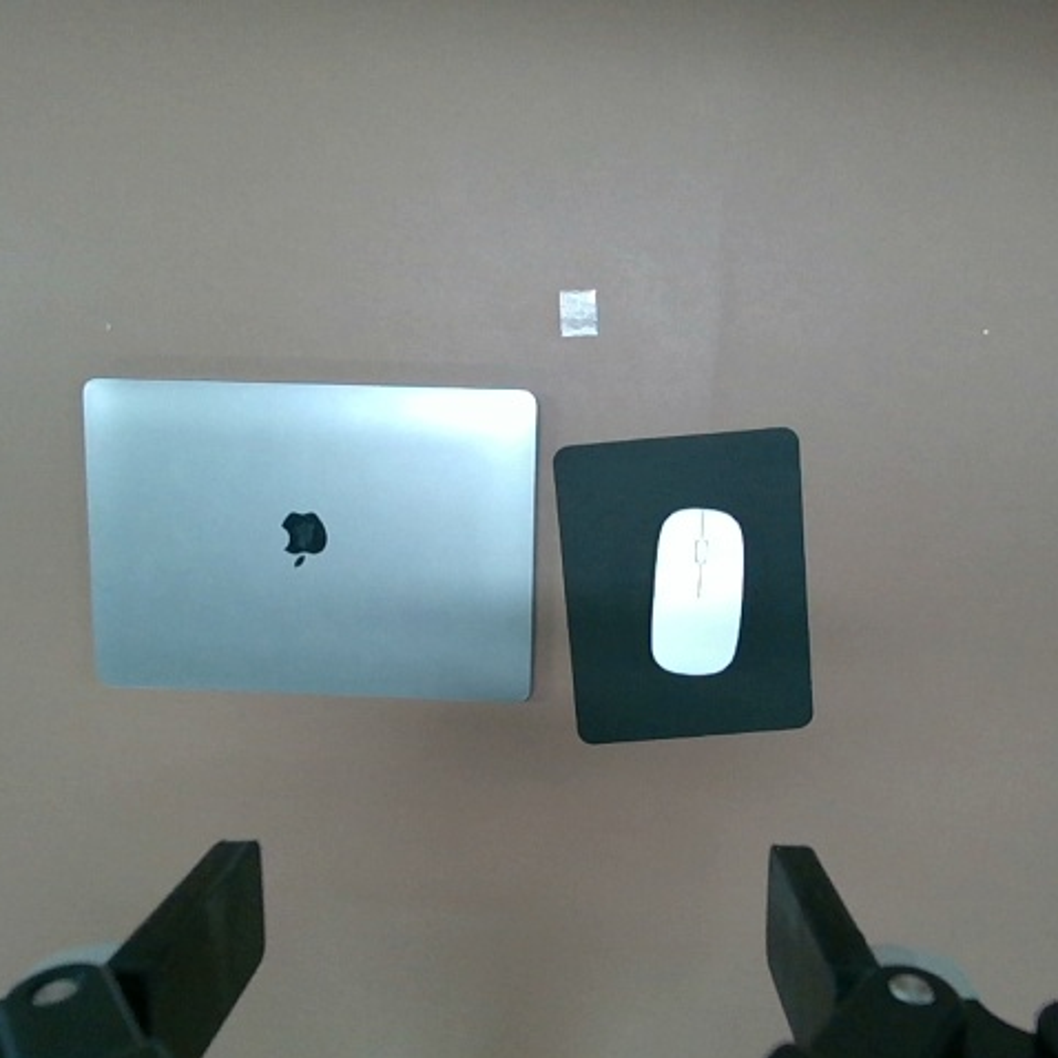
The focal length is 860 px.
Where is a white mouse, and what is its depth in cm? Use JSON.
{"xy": [700, 569], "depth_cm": 58.1}
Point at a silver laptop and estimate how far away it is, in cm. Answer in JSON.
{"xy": [295, 536], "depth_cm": 57.9}
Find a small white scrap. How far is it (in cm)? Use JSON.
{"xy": [576, 304], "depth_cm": 56.1}
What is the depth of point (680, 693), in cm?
59.4
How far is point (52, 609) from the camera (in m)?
0.602
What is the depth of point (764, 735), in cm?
59.7
